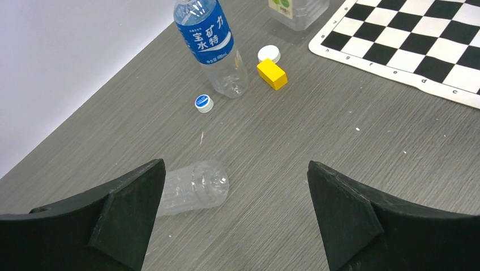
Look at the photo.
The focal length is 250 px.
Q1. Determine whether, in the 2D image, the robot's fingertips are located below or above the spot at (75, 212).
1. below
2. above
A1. 2. above

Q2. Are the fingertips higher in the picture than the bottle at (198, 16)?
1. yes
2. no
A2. 2. no

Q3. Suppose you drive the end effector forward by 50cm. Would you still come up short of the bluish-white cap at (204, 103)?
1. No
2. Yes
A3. 1. No

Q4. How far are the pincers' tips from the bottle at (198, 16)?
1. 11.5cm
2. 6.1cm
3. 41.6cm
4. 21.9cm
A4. 4. 21.9cm

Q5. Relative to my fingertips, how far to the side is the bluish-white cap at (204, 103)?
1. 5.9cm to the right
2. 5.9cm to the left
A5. 2. 5.9cm to the left

